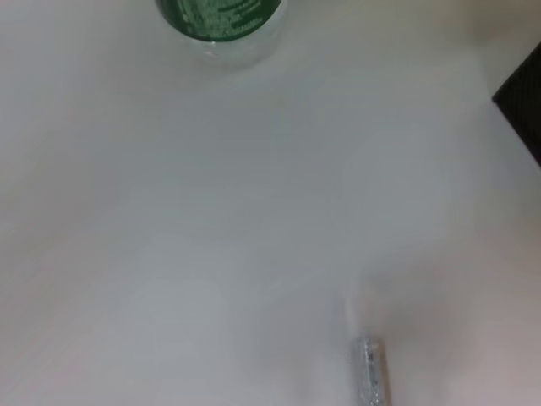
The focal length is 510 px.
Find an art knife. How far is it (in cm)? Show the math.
Pixel: (372, 370)
Opposite edges: (354, 373), (387, 369)
Size in the image = sqrt((387 - 354)^2 + (373 - 369)^2) = 33 px
Actual size ≈ 1.4 cm
Depth = focal length * actual size / size in the image = 510 * 1.4 / 33 = 21.6 cm
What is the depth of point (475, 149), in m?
0.235
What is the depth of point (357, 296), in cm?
22.4
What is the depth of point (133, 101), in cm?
24.8
